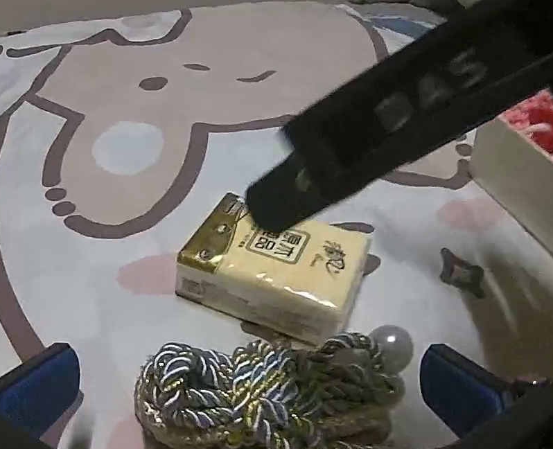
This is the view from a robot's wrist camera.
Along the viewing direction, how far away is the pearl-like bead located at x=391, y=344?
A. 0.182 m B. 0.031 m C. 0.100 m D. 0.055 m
A
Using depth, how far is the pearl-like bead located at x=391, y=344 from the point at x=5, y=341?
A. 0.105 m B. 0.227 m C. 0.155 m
C
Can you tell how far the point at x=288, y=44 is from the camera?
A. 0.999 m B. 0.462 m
B
